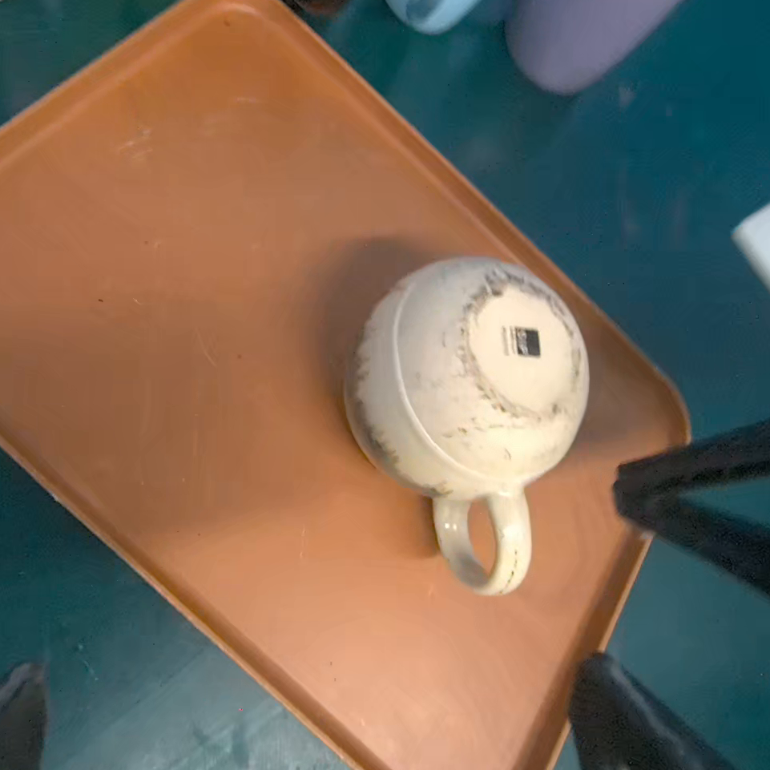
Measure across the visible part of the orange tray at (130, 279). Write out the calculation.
True span: about 27.0 cm
Opposite edges: (143, 575), (491, 205)
Apparent span = sqrt((491 - 143)^2 + (575 - 205)^2) = 508 px
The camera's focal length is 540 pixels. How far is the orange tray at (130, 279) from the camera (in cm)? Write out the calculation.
Distance from the camera = focal length * true span / apparent span = 540 * 27.0 / 508 = 28.7 cm
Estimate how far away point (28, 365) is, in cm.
24.0
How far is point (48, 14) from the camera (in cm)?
28.8
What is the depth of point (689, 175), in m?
0.40
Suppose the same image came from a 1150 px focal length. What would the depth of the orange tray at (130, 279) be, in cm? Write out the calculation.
Distance from the camera = focal length * true span / apparent span = 1150 * 27.0 / 508 = 61.1 cm
